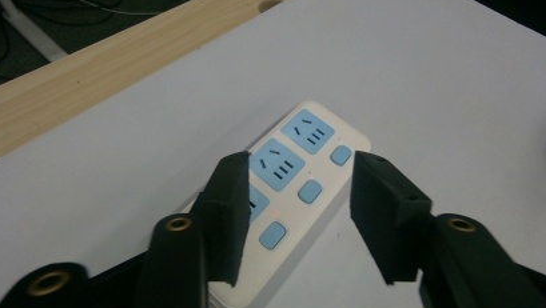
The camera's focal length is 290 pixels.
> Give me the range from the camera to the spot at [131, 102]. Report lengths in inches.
10.3 inches
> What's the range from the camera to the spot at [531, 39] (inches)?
15.9 inches
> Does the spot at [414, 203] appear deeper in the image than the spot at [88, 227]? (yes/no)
no
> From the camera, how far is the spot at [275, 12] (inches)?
14.1 inches
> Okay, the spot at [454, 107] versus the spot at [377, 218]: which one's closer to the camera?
the spot at [377, 218]
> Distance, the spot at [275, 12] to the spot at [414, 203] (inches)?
13.6 inches
